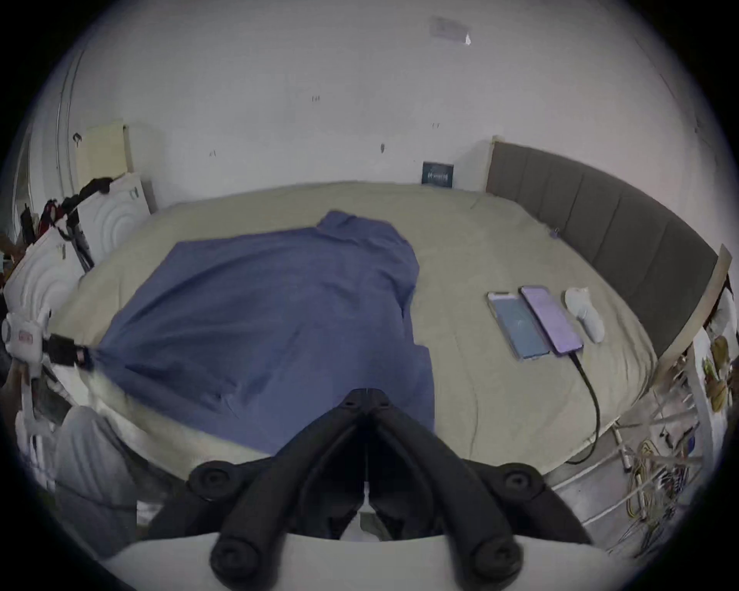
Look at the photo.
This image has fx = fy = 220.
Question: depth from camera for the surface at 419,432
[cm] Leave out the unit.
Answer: 6.8

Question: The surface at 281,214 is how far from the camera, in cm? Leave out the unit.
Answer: 61.5

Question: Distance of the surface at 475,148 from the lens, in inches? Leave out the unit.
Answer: 36.9

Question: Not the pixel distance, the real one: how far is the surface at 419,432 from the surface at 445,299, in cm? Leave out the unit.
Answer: 30.2

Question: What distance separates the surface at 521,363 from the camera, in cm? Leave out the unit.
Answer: 25.1

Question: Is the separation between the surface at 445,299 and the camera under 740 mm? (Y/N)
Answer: Y.

